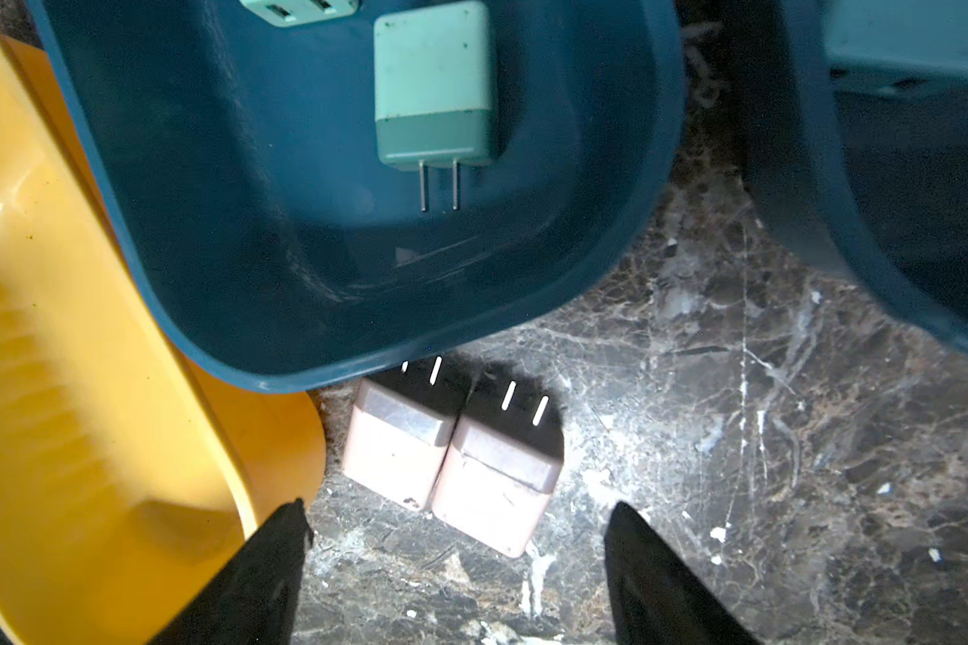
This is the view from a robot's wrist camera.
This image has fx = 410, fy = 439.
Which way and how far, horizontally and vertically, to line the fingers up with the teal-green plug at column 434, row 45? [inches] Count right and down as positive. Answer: -0.3, -3.6
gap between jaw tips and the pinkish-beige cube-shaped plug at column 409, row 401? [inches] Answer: 2.7
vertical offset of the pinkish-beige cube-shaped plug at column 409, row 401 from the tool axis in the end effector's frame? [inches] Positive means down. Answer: 0.9
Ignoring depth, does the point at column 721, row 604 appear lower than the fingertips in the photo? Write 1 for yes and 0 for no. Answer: 1
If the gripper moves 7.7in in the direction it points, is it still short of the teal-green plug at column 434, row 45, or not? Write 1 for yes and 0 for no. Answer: 0
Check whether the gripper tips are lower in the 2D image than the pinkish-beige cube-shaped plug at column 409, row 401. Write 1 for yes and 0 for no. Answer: 1
